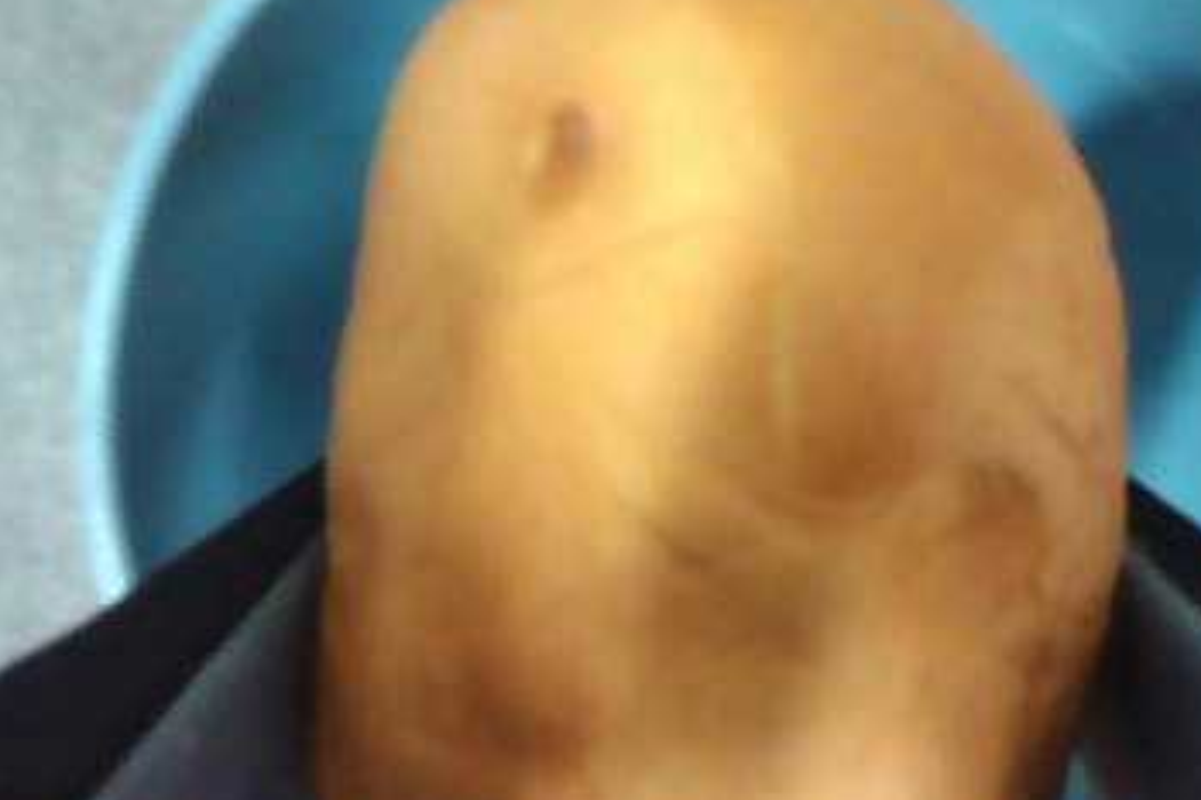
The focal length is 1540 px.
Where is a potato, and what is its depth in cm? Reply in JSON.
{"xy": [725, 489], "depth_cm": 8.1}
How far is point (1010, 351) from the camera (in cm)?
9.0
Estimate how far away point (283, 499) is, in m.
0.117
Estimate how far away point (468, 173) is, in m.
0.091
